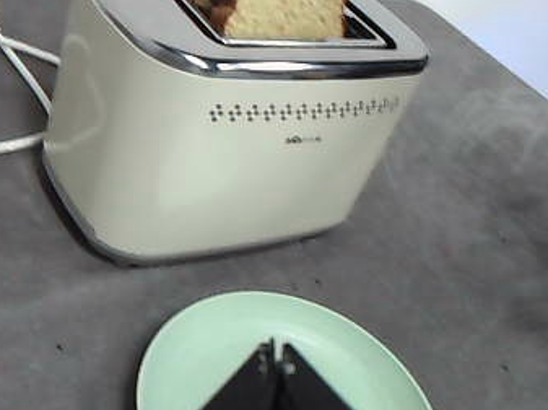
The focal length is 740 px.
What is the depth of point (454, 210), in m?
0.752
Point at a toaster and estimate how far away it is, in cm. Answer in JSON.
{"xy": [195, 143], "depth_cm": 45.8}
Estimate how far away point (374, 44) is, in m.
0.522
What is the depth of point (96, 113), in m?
0.475
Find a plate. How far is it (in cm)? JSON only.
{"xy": [204, 344], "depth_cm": 49.3}
